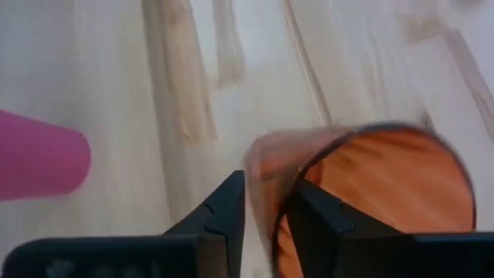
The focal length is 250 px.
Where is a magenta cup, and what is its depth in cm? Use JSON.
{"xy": [45, 151], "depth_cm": 18.5}
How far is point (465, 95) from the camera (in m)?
0.20
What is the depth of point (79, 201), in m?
0.22
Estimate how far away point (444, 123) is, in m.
0.20
